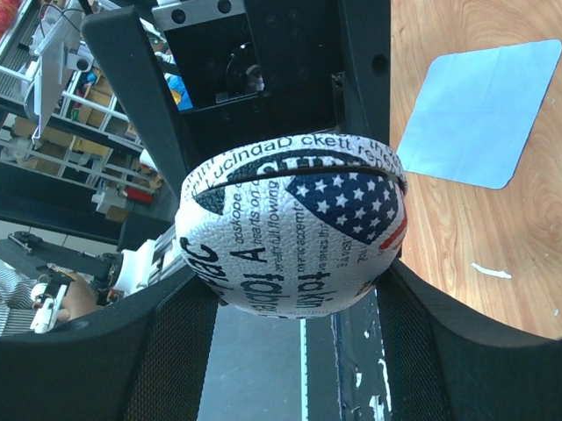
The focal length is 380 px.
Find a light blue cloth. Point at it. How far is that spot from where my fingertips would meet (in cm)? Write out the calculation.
Where the fingertips would meet: pixel (299, 258), depth: about 14.9 cm
Light blue cloth: pixel (484, 88), depth: about 35.7 cm
Forward = object depth - fingertip depth = 35.7 - 14.9 = 20.8 cm
Right of the fingertips: about 16.7 cm
Down from the fingertips: about -13.4 cm
Distance = sqrt(forward^2 + right^2 + down^2) = sqrt(20.8^2 + 16.7^2 + (-13.4)^2) = 29.9 cm
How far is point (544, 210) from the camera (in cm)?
28.1
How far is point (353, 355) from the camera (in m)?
0.388
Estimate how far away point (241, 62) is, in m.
0.184
